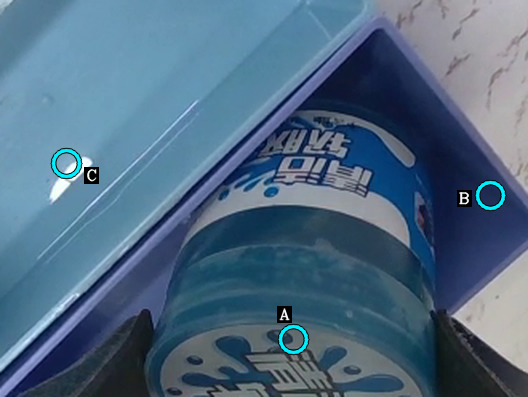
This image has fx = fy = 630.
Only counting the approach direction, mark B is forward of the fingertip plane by 4.1 centimetres.
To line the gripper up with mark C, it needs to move 7.5 centimetres left.
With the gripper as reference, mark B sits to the right.
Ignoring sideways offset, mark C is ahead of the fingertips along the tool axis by 7.2 centimetres.
